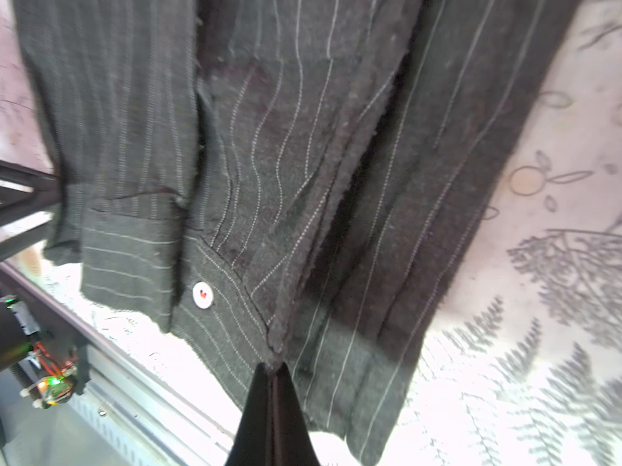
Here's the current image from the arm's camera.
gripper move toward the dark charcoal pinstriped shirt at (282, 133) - Right by 0.2 inches, up by 2.7 inches, forward by 1.7 inches
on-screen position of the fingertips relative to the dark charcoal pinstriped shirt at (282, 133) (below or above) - Below
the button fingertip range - 2.3 inches
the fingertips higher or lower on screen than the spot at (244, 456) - Higher
